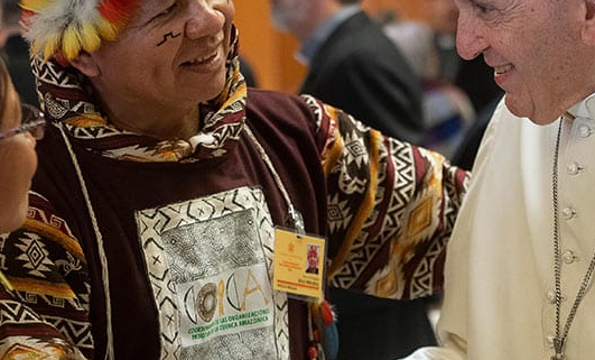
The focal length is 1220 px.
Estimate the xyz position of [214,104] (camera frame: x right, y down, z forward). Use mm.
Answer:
(-155, -140, 2289)

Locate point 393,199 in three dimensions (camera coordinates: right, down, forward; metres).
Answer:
(0.19, 0.04, 2.45)

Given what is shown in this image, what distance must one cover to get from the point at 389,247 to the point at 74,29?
0.79m

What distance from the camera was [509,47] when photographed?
2023mm

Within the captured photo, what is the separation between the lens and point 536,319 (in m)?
2.16

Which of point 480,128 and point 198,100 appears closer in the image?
point 198,100

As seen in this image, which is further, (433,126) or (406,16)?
(406,16)

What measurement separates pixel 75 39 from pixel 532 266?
90cm

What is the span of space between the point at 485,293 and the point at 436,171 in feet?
1.14

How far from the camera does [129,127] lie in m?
2.22

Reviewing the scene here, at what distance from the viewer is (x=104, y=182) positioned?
215 centimetres

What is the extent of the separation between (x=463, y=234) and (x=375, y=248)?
209mm

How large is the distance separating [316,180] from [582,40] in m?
0.62

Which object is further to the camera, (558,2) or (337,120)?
(337,120)

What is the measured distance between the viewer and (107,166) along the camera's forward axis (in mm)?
2154

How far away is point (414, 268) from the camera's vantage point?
2526mm

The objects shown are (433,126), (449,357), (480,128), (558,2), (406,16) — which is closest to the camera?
(558,2)

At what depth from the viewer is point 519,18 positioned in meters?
1.99

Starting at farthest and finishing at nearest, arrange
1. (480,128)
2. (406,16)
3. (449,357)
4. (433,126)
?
(406,16), (433,126), (480,128), (449,357)

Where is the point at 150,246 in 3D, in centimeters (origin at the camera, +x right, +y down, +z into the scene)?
(-26, 12, 214)

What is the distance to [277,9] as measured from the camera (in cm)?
486

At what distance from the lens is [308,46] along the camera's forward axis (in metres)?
4.72

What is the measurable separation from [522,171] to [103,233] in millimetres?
769
